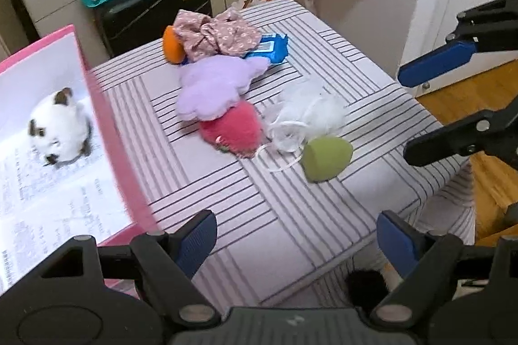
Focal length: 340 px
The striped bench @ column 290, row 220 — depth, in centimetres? 30.0
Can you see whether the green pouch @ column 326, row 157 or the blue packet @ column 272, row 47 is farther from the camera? blue packet
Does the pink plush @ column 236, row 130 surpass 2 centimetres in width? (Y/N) Y.
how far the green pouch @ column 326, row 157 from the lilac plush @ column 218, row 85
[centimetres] 12.6
